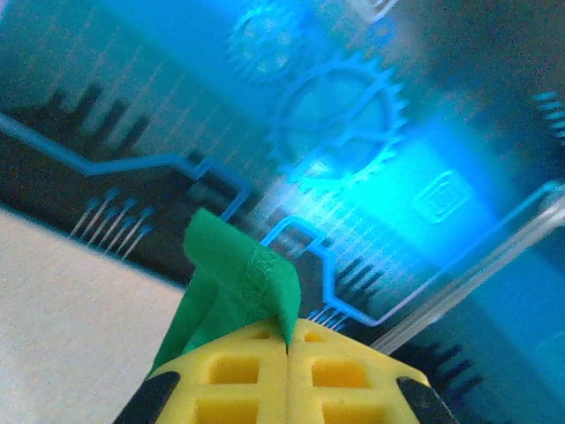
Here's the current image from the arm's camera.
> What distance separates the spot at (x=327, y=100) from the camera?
25.1 inches
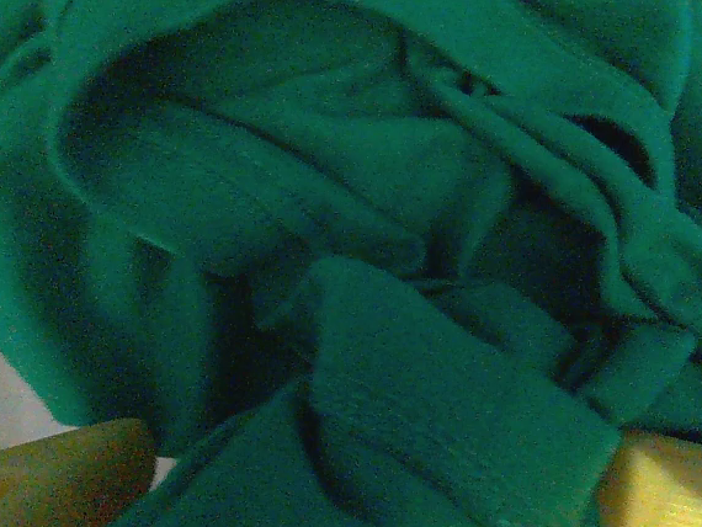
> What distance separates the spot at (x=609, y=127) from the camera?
3.5 inches
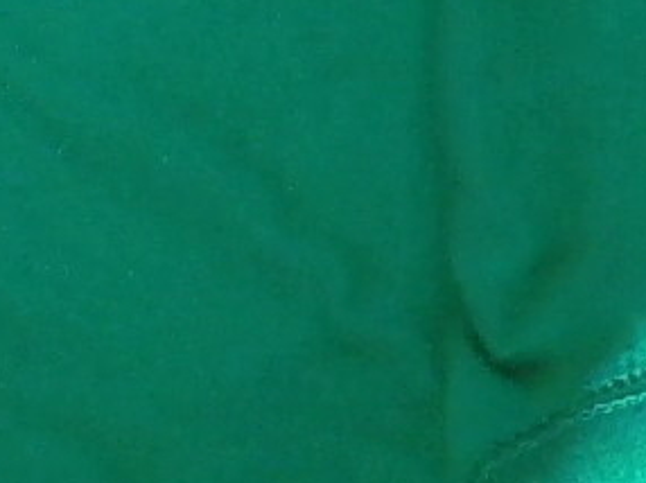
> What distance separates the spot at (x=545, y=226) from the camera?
7.5 inches
